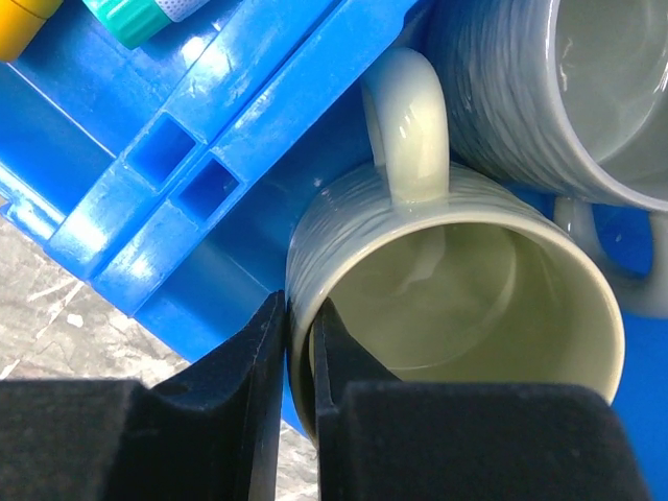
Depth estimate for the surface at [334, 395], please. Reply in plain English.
Somewhere near 7.2 centimetres.
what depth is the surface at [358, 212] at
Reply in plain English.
Close to 13.2 centimetres.
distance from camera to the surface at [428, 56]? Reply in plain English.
I'd say 17.7 centimetres.
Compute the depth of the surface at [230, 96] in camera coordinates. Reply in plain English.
That's 8.0 centimetres.
